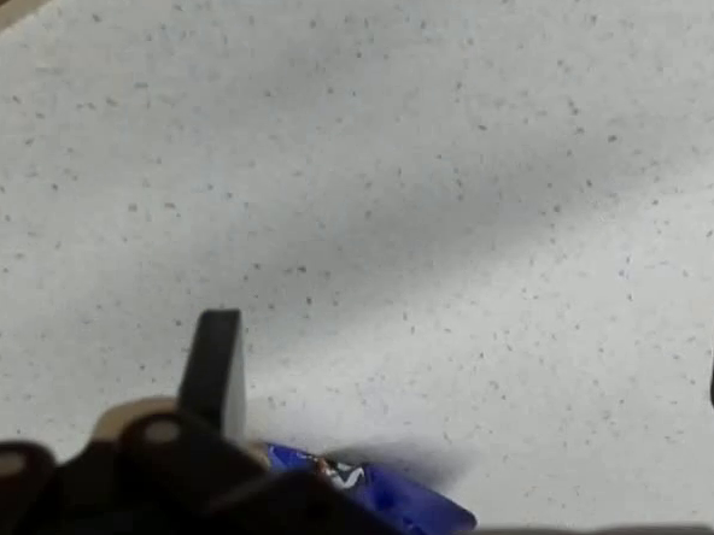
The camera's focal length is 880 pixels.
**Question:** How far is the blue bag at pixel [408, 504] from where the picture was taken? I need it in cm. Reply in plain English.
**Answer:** About 34.5 centimetres.

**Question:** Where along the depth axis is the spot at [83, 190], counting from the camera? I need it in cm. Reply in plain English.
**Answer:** I'd say 27.7 centimetres.

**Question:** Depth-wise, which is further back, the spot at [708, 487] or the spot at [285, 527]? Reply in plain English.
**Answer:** The spot at [708, 487] is more distant.

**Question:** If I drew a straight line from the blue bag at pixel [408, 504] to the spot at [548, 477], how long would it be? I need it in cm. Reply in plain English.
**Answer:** The distance is about 7.3 centimetres.

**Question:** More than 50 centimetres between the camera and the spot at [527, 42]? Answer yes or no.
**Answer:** no

